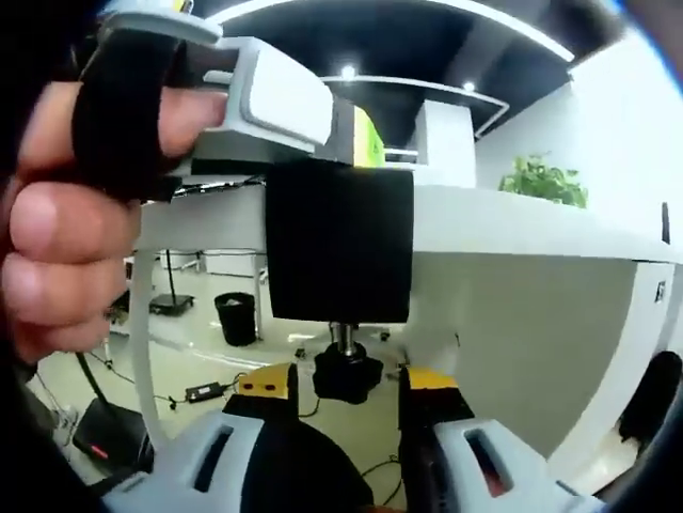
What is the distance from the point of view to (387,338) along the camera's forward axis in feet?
4.378

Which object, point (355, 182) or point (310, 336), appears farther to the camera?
point (310, 336)

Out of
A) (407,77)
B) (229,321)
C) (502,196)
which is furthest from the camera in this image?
(407,77)

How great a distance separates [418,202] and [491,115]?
4284mm

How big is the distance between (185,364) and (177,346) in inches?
9.92

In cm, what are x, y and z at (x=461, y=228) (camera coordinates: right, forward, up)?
(3.8, 7.2, 1.0)

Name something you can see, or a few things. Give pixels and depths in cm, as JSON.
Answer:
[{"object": "white desk", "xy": [534, 230], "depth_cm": 6.8}, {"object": "fixed fixture", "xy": [339, 241], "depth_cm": 7.2}, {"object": "retaining clip", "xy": [347, 376], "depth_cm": 9.5}]

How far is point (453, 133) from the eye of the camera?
8.645ft

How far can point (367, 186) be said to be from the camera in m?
0.070

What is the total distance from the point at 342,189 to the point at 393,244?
24mm

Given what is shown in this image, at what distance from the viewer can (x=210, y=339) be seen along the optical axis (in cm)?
128.7

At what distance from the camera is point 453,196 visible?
0.071m

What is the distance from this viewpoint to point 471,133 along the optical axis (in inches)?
102.91

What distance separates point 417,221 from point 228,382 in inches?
49.38

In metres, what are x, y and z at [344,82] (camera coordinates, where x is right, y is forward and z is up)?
(-0.113, 2.629, 2.614)

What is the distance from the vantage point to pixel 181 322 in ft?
4.712

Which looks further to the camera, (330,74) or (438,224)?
(330,74)

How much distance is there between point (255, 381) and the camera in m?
0.082
